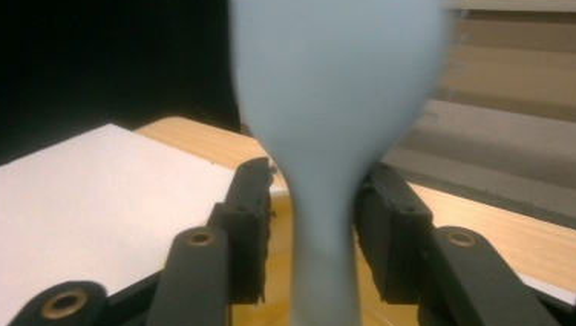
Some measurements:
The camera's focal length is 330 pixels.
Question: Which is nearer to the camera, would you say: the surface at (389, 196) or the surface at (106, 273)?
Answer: Looks like the surface at (389, 196).

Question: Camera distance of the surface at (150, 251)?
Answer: 24.6cm, roughly.

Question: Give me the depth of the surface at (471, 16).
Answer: Roughly 124.3cm.

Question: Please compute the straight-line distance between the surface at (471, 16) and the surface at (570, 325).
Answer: Around 146.2cm.

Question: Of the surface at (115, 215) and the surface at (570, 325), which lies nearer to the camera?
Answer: The surface at (570, 325), I think.

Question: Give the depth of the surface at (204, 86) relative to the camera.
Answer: Depth: 139.8cm.

